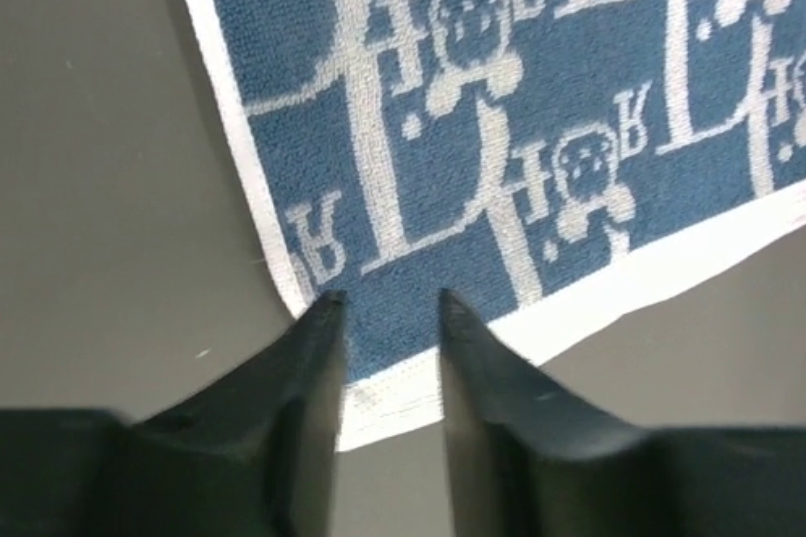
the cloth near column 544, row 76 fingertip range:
0.095 m
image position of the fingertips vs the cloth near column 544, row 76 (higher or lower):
lower
